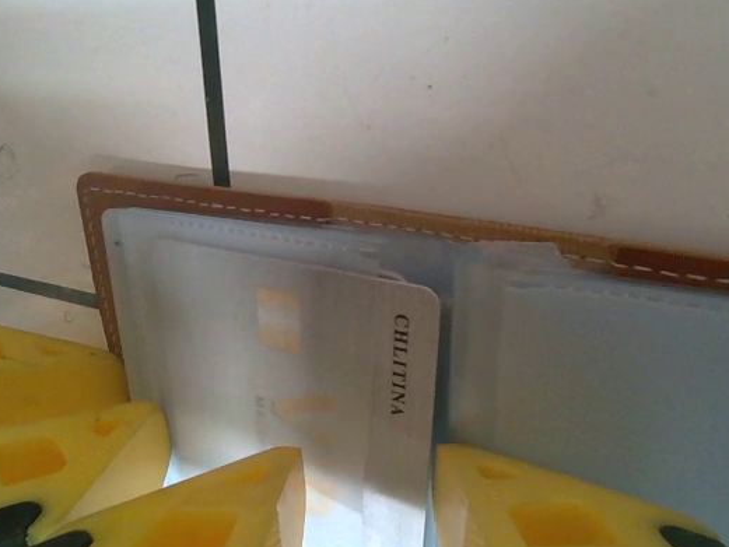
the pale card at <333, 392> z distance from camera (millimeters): 91
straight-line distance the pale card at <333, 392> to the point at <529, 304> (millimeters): 35
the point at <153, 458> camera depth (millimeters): 108
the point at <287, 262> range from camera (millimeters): 87
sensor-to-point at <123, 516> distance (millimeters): 68
